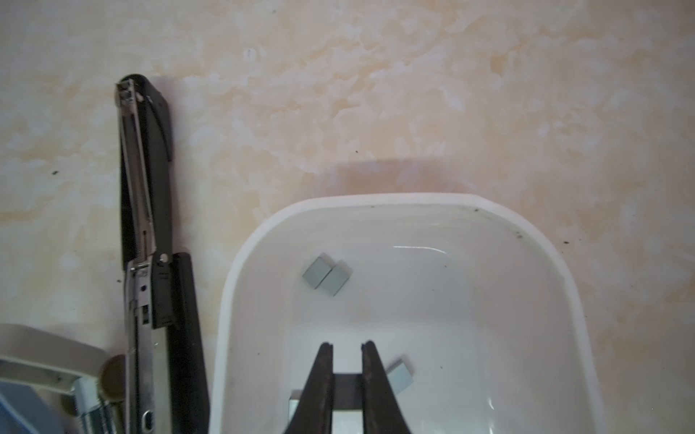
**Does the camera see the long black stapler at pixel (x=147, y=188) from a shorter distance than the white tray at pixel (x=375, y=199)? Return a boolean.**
False

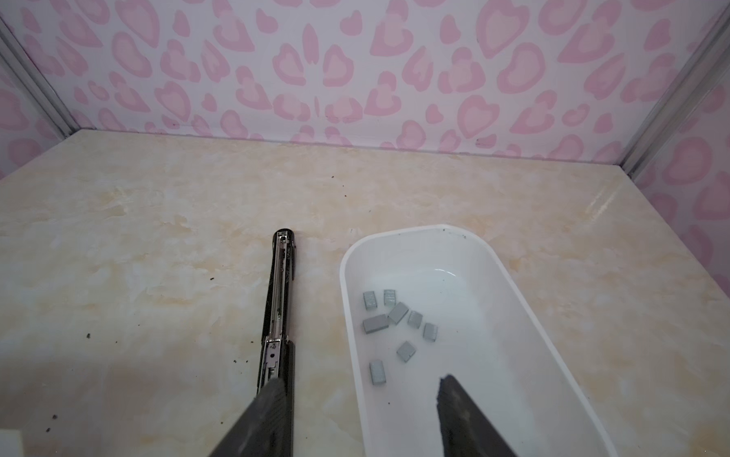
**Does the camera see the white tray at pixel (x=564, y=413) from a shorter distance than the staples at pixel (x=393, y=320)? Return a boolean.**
True

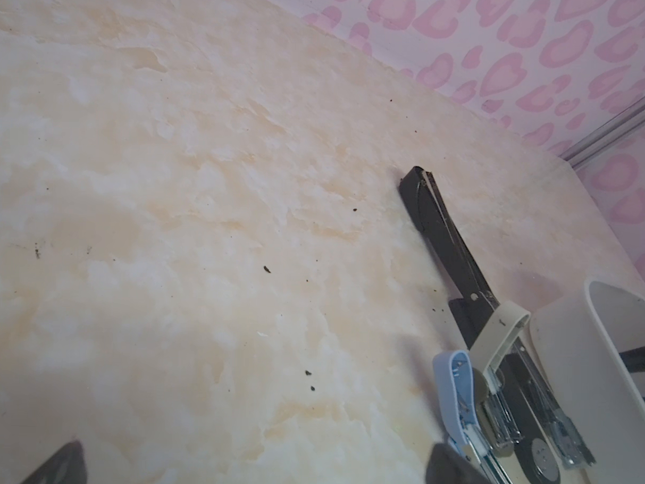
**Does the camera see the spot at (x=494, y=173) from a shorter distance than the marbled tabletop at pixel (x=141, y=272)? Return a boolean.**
False

